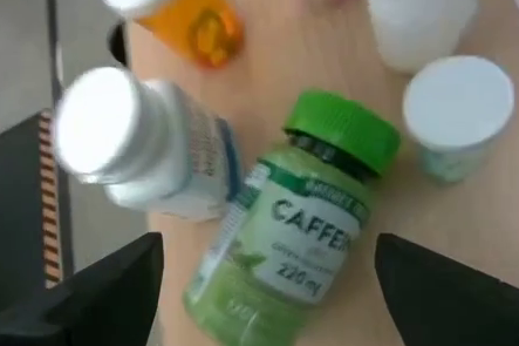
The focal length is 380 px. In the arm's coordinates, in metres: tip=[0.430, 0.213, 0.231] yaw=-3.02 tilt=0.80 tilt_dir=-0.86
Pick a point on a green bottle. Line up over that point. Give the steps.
Green bottle: at (286, 244)
Spot straight below the gripper: (299, 255)
Offset right in the picture: about -0.004 m
Offset up in the picture: about 0.003 m
Picture right, in the arm's axes = (cos(yaw), sin(yaw)) = (cos(-3.02), sin(-3.02)) = (-0.993, -0.121)
Picture up, in the arm's axes = (-sin(yaw), cos(yaw)) = (0.121, -0.993)
Move = offset right * picture right + offset up * picture up = -0.004 * (-0.993, -0.121) + 0.003 * (0.121, -0.993) = (0.004, -0.002) m
Goal = tip + move = (0.430, 0.213) + (0.004, -0.002) = (0.434, 0.211) m
Length of the move = sqrt(0.004^2 + (-0.002)^2) = 0.004 m
Lined up already (within 0.02 m)? 0.004 < 0.02, so yes
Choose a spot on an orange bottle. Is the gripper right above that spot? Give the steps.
Orange bottle: at (181, 11)
Spot straight below the gripper: (299, 255)
Offset right in the picture: about -0.046 m
Offset up in the picture: about 0.110 m
Picture right, in the arm's axes = (cos(yaw), sin(yaw)) = (cos(-3.02), sin(-3.02)) = (-0.993, -0.121)
Picture up, in the arm's axes = (-sin(yaw), cos(yaw)) = (0.121, -0.993)
Move = offset right * picture right + offset up * picture up = -0.046 * (-0.993, -0.121) + 0.110 * (0.121, -0.993) = (0.059, -0.104) m
Goal = tip + move = (0.430, 0.213) + (0.059, -0.104) = (0.489, 0.109) m
Length of the move = sqrt(0.059^2 + (-0.104)^2) = 0.120 m
Lined up (within 0.02 m)? 0.120 >= 0.02, so no
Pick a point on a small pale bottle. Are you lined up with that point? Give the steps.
Small pale bottle: at (456, 116)
Spot straight below the gripper: (299, 255)
Offset right in the picture: about 0.052 m
Offset up in the picture: about 0.032 m
Picture right, in the arm's axes = (cos(yaw), sin(yaw)) = (cos(-3.02), sin(-3.02)) = (-0.993, -0.121)
Picture up, in the arm's axes = (-sin(yaw), cos(yaw)) = (0.121, -0.993)
Move = offset right * picture right + offset up * picture up = 0.052 * (-0.993, -0.121) + 0.032 * (0.121, -0.993) = (-0.048, -0.038) m
Goal = tip + move = (0.430, 0.213) + (-0.048, -0.038) = (0.382, 0.175) m
Length of the move = sqrt((-0.048)^2 + (-0.038)^2) = 0.061 m
Lined up (within 0.02 m)? 0.061 >= 0.02, so no
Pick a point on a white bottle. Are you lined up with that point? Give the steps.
White bottle: at (415, 11)
Spot straight below the gripper: (299, 255)
Offset right in the picture: about 0.047 m
Offset up in the picture: about 0.077 m
Picture right, in the arm's axes = (cos(yaw), sin(yaw)) = (cos(-3.02), sin(-3.02)) = (-0.993, -0.121)
Picture up, in the arm's axes = (-sin(yaw), cos(yaw)) = (0.121, -0.993)
Move = offset right * picture right + offset up * picture up = 0.047 * (-0.993, -0.121) + 0.077 * (0.121, -0.993) = (-0.037, -0.082) m
Goal = tip + move = (0.430, 0.213) + (-0.037, -0.082) = (0.393, 0.131) m
Length of the move = sqrt((-0.037)^2 + (-0.082)^2) = 0.090 m
Lined up (within 0.02 m)? 0.090 >= 0.02, so no
